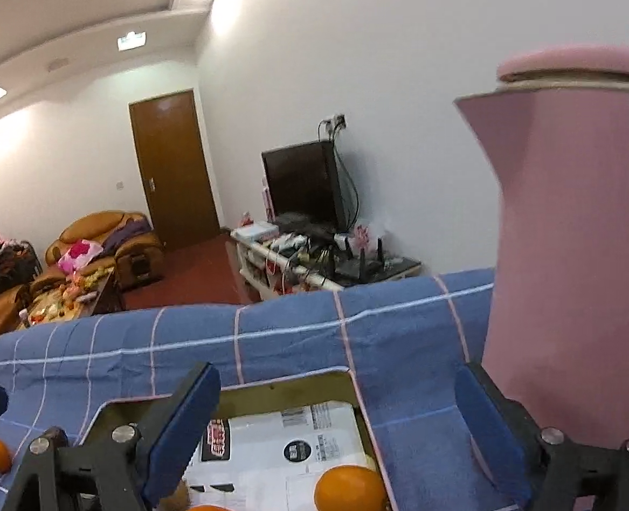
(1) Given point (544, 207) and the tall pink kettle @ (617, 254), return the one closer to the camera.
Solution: Looks like the tall pink kettle @ (617, 254).
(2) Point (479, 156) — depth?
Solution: Somewhere near 94.6 centimetres.
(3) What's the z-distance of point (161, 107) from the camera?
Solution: Its depth is about 373.4 centimetres.
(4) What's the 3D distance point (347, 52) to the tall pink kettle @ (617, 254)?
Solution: 157.1 centimetres or so.
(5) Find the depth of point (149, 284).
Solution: Depth: 310.4 centimetres.
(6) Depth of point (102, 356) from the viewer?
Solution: Roughly 27.9 centimetres from the viewpoint.
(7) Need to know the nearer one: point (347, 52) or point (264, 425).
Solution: The closer one is point (264, 425).
